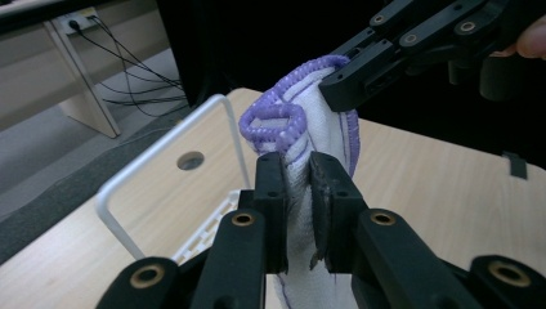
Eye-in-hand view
(1) What distance is the cloth @ (303,148) from the camera at, in centimeters?
Solution: 10.2 cm
(2) Depth reading at pixel (170,129), in centimeters?
Solution: 162.1 cm
(3) What's farther from the viewpoint: pixel (280,115) or pixel (115,40)?
Solution: pixel (115,40)
